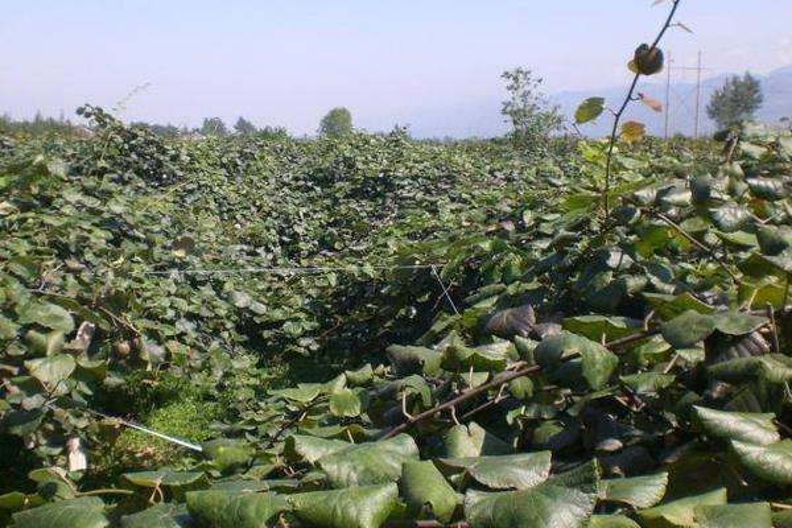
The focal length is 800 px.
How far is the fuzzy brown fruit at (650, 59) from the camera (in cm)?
165.2
